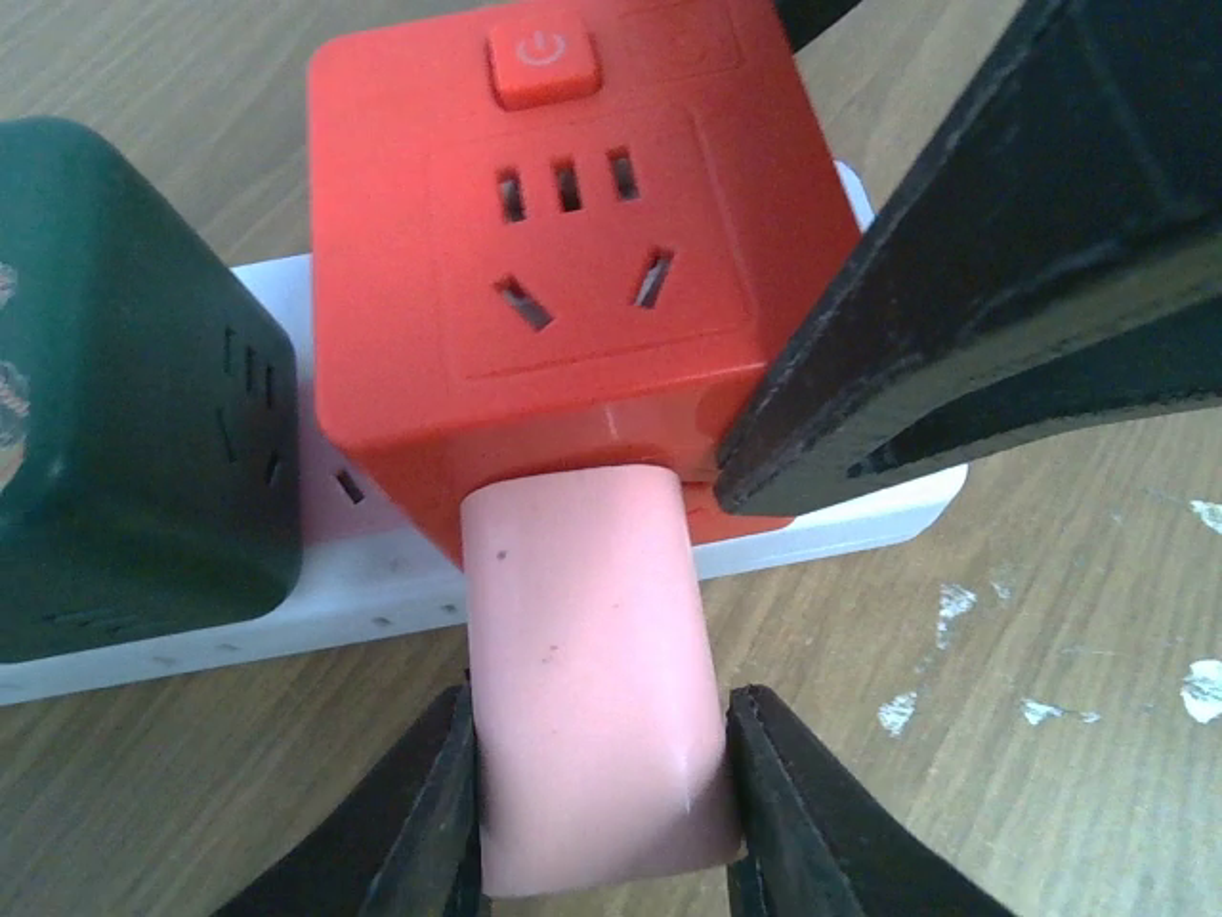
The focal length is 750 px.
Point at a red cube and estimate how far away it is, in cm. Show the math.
Location: (573, 249)
Edge pixels: (315, 314), (846, 206)
Size in pixels = sqrt((846 - 315)^2 + (314 - 206)^2) = 542 px
Actual size: about 5.7 cm
Distance = focal length * actual size / size in pixels = 750 * 5.7 / 542 = 7.9 cm
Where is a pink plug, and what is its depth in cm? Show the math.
Location: (581, 633)
Edge pixels: (473, 695), (711, 660)
Size in pixels = sqrt((711 - 473)^2 + (695 - 660)^2) = 241 px
Actual size: about 2.6 cm
Distance = focal length * actual size / size in pixels = 750 * 2.6 / 241 = 8.1 cm
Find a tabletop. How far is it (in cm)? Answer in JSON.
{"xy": [1070, 633], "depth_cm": 14.4}
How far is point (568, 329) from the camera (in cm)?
7.5
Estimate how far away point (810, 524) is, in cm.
12.9
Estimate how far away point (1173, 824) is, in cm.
13.1
